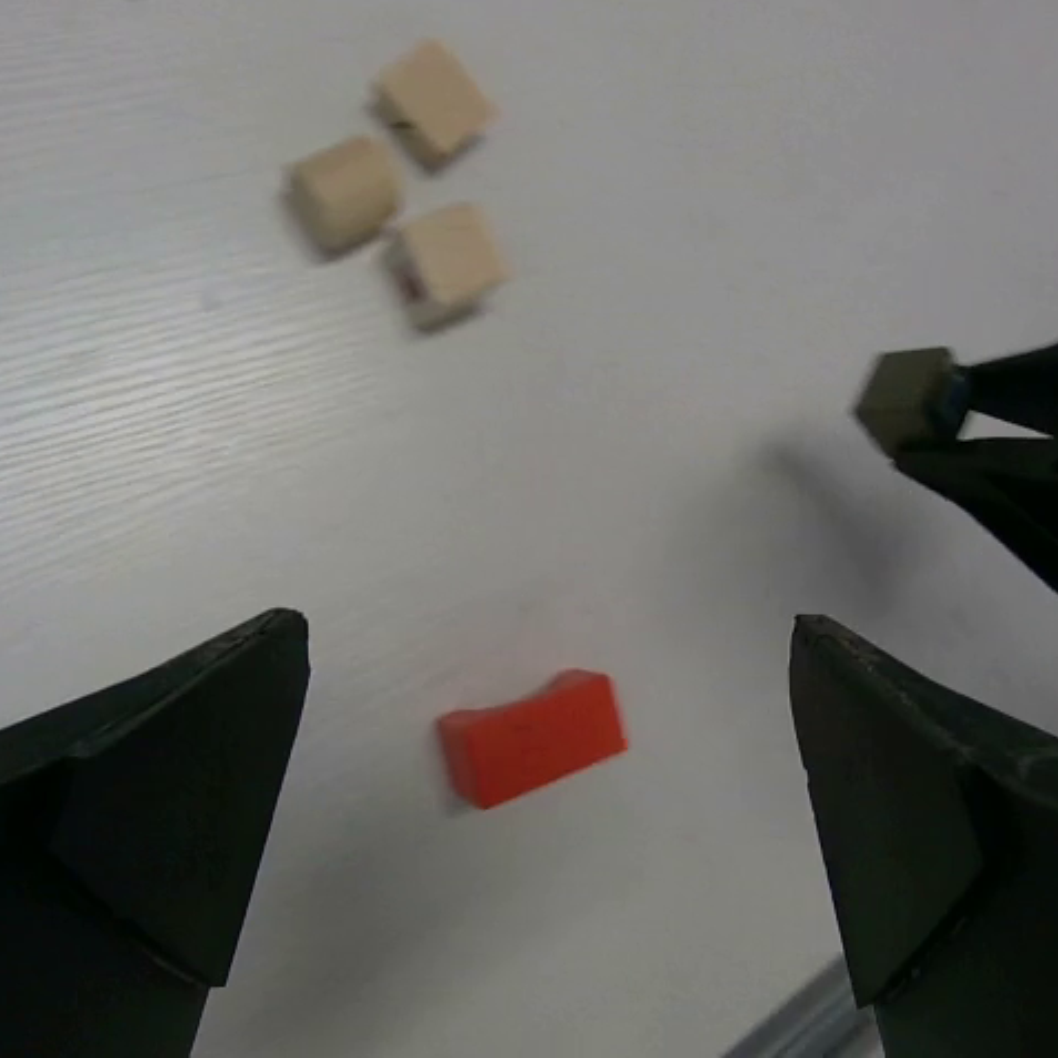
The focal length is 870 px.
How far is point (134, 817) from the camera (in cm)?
9.3
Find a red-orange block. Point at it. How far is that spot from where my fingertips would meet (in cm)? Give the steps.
Where the fingertips would meet: pixel (544, 632), depth: about 14.9 cm
Red-orange block: pixel (511, 748), depth: about 29.7 cm
Ahead = object depth - fingertip depth = 29.7 - 14.9 = 14.8 cm
Right of the fingertips: about -1.7 cm
Down from the fingertips: about 5.6 cm
Distance = sqrt(ahead^2 + right^2 + down^2) = sqrt(14.8^2 + (-1.7)^2 + 5.6^2) = 15.9 cm
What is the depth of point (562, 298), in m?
0.349
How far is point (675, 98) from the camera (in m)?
0.380
